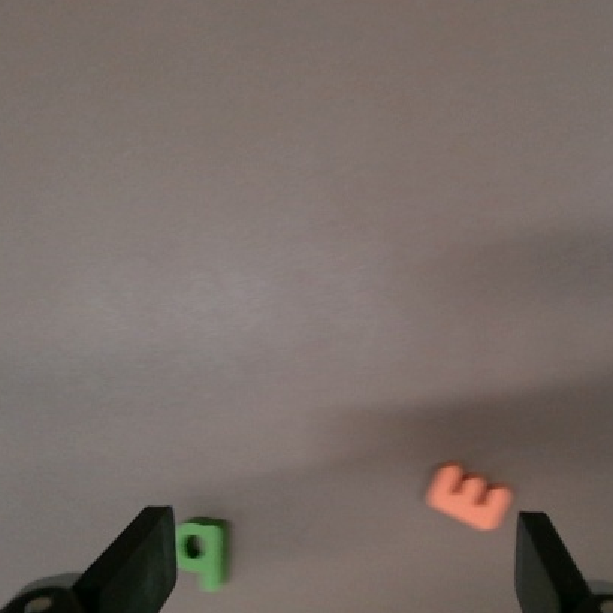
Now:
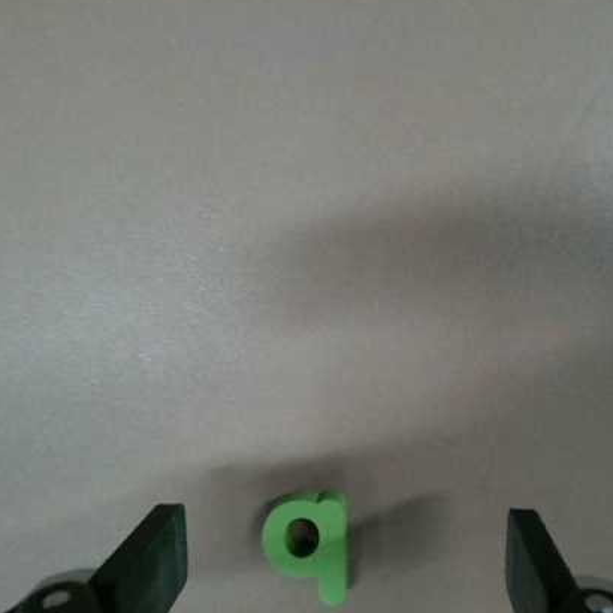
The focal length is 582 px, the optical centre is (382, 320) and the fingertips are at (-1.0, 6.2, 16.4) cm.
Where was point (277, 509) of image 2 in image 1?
[181, 526]
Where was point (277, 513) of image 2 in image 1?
[180, 528]
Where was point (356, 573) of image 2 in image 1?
[231, 573]
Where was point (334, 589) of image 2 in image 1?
[212, 582]
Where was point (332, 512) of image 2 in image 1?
[216, 533]
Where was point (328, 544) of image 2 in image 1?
[212, 553]
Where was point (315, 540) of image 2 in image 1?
[207, 548]
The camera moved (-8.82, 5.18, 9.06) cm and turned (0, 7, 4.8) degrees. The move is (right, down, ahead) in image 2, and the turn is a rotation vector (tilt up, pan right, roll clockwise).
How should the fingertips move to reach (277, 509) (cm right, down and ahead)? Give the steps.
In image 1: (181, 526)
Lens distortion: small
Corrected for the turn = (181, 526) rotated by (0, -7, -4.8) degrees = (117, 556)
Parallax in x = 117 - 277 = -160 px
Pixels from centre = 117 - 382 = -265 px
Depth = (focal length * move right - pixels from centre * move ahead) / parallax = (582 * (-8.82) - (-265) * 9.06) / (-160) = (-5133.24 - (-2400.9)) / (-160) = -2732.34 / (-160) = 17.1 cm
Right of the camera = (x - centre x) * depth / focal length = (277 - 382) * 17.1 / 582 = -3.1 cm
Down from the camera = (y - centre y) * depth / focal length = (509 - 320) * 17.1 / 582 = 5.6 cm
Offset = (right, down, depth) - fingertips = (-3.1, 5.6, 17.1) - (-1.0, 6.2, 16.4) = (-2.1, -0.6, 0.7) cm
Between the fingers? maybe
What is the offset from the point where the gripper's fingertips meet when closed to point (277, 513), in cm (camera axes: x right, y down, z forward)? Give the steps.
In image 1: (180, 528)
Lens distortion: small
Corrected for the turn = (180, 528) rotated by (0, -7, -4.8) degrees = (116, 559)
Parallax in x = 116 - 277 = -161 px
Pixels from centre = 116 - 382 = -266 px
Depth = (focal length * move right - pixels from centre * move ahead) / parallax = (582 * (-8.82) - (-266) * 9.06) / (-161) = (-5133.24 - (-2409.96)) / (-161) = -2723.28 / (-161) = 16.9 cm
Right of the camera = (x - centre x) * depth / focal length = (277 - 382) * 16.9 / 582 = -3.0 cm
Down from the camera = (y - centre y) * depth / focal length = (513 - 320) * 16.9 / 582 = 5.6 cm
Offset = (right, down, depth) - fingertips = (-3.0, 5.6, 16.9) - (-1.0, 6.2, 16.4) = (-2.0, -0.6, 0.5) cm
Between the fingers? maybe
